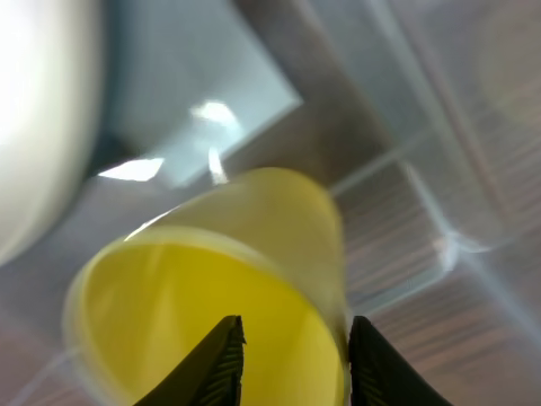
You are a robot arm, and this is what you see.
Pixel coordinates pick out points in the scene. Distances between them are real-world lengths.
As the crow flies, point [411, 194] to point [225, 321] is 5 inches.
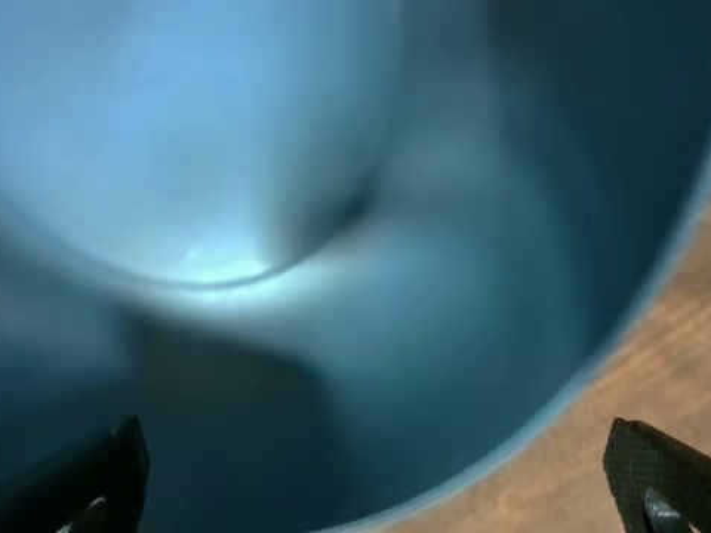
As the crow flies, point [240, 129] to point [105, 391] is 3 inches.
